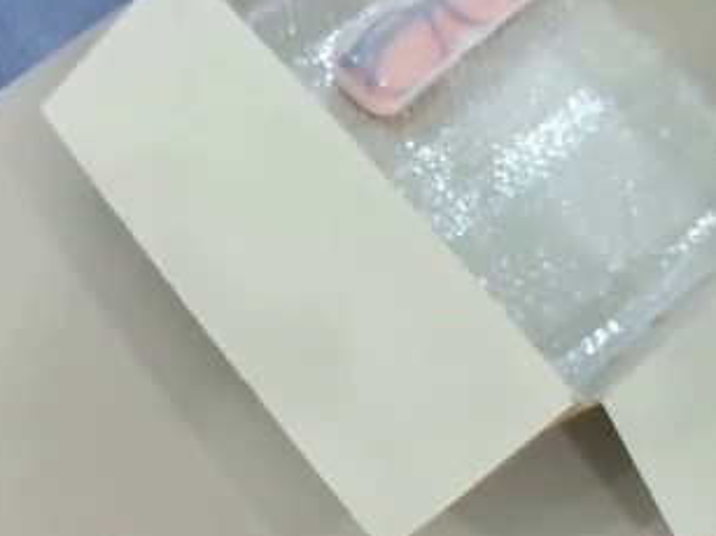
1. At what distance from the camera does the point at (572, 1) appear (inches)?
22.8
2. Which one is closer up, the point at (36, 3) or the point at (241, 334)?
point at (241, 334)
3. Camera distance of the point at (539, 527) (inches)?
18.7
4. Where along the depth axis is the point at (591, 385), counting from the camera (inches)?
18.2
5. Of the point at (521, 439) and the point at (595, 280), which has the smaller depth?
point at (521, 439)
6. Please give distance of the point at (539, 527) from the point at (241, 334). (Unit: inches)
8.2
